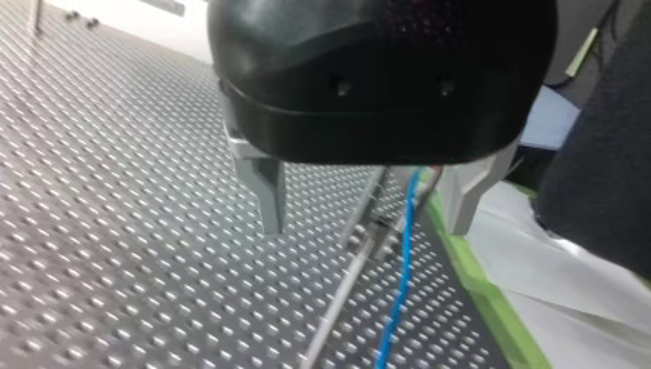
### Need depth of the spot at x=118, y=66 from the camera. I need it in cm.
62.4 centimeters

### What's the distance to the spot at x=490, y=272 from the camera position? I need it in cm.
54.1 centimeters

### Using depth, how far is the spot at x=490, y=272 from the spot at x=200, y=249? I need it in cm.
34.0 centimeters

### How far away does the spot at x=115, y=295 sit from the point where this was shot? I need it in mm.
295 millimeters

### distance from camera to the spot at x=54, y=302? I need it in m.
0.271 meters

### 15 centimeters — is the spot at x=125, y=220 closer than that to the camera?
no

